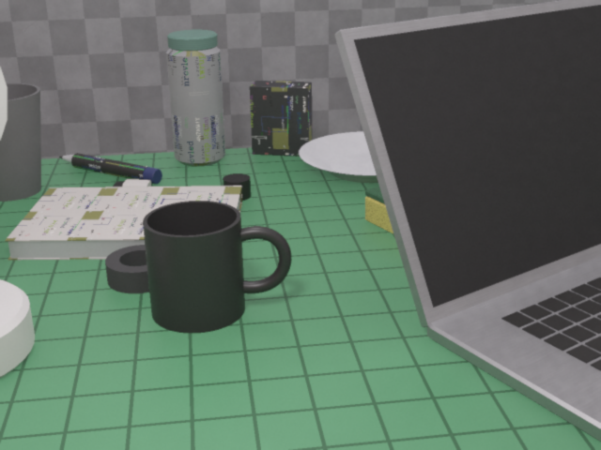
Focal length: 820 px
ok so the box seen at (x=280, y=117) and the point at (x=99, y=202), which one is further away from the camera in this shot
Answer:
box seen at (x=280, y=117)
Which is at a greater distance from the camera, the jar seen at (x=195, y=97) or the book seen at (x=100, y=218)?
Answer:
jar
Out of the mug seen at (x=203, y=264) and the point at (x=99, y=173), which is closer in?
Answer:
mug seen at (x=203, y=264)
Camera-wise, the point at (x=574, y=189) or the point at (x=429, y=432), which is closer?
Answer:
point at (x=429, y=432)
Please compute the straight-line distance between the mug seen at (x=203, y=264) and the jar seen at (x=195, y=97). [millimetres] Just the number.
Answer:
381
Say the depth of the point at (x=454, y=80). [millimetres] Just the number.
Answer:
634
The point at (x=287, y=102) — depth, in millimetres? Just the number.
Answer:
959
